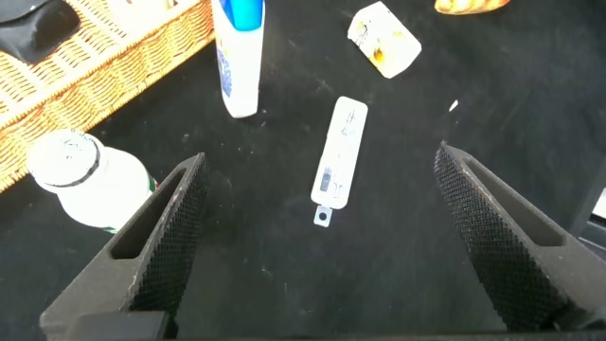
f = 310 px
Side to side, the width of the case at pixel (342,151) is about 38 mm.
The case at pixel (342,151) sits 328 mm from the camera.
